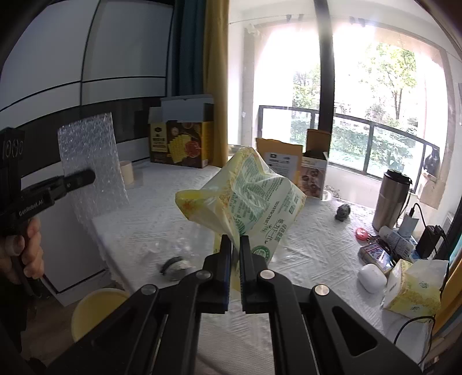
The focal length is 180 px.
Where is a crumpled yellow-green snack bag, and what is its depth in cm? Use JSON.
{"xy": [248, 202], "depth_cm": 12.8}
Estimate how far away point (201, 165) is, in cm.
81.1
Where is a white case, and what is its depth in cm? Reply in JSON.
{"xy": [372, 278], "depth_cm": 21.2}
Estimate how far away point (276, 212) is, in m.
0.14
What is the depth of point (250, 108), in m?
2.24
